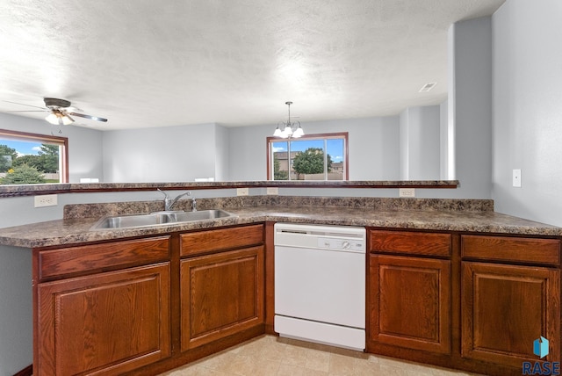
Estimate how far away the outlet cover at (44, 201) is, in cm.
163.0
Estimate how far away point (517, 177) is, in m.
1.64
